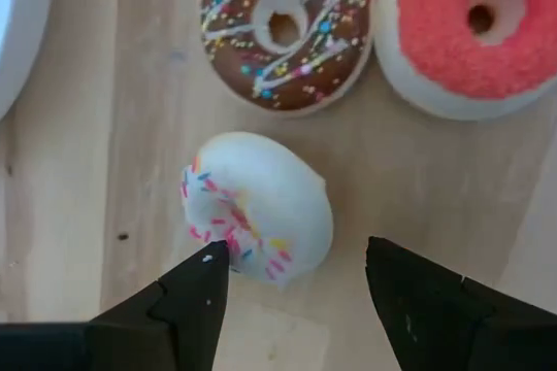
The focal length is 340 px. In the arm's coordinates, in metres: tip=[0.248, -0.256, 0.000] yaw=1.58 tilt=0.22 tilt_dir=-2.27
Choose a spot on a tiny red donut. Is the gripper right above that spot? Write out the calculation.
Tiny red donut: at (478, 46)
Going straight down, the gripper lands at: (294, 246)
Gap right in the picture ≈ 0.044 m
Gap up in the picture ≈ 0.059 m
Picture right, in the arm's axes = (cos(yaw), sin(yaw)) = (cos(1.58), sin(1.58)) = (-0.009, 1.000)
Picture up, in the arm's axes = (-sin(yaw), cos(yaw)) = (-1.000, -0.009)
Move = gap right × picture right + gap up × picture up = 0.044 × (-0.009, 1.000) + 0.059 × (-1.000, -0.009) = (-0.059, 0.043) m
Goal = tip + move = (0.248, -0.256) + (-0.059, 0.043) = (0.189, -0.213) m
Length of the move = √((-0.059)² + 0.043²) = 0.073 m
Lined up (within 0.02 m)? 0.073 ≥ 0.02, so no
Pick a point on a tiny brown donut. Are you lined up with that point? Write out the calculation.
Tiny brown donut: at (287, 42)
Going straight down, the gripper lands at: (294, 246)
Gap right in the picture ≈ -0.003 m
Gap up in the picture ≈ 0.063 m
Picture right, in the arm's axes = (cos(yaw), sin(yaw)) = (cos(1.58), sin(1.58)) = (-0.009, 1.000)
Picture up, in the arm's axes = (-sin(yaw), cos(yaw)) = (-1.000, -0.009)
Move = gap right × picture right + gap up × picture up = -0.003 × (-0.009, 1.000) + 0.063 × (-1.000, -0.009) = (-0.063, -0.004) m
Goal = tip + move = (0.248, -0.256) + (-0.063, -0.004) = (0.185, -0.260) m
Length of the move = √((-0.063)² + (-0.004)²) = 0.063 m
Lined up (within 0.02 m)? 0.063 ≥ 0.02, so no
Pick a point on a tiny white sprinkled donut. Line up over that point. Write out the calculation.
Tiny white sprinkled donut: at (256, 207)
Going straight down, the gripper lands at: (294, 246)
Gap right in the picture ≈ -0.011 m
Gap up in the picture ≈ 0.016 m
Picture right, in the arm's axes = (cos(yaw), sin(yaw)) = (cos(1.58), sin(1.58)) = (-0.009, 1.000)
Picture up, in the arm's axes = (-sin(yaw), cos(yaw)) = (-1.000, -0.009)
Move = gap right × picture right + gap up × picture up = -0.011 × (-0.009, 1.000) + 0.016 × (-1.000, -0.009) = (-0.016, -0.011) m
Goal = tip + move = (0.248, -0.256) + (-0.016, -0.011) = (0.232, -0.267) m
Length of the move = √((-0.016)² + (-0.011)²) = 0.019 m
Lined up already (within 0.02 m)? 0.019 < 0.02, so yes
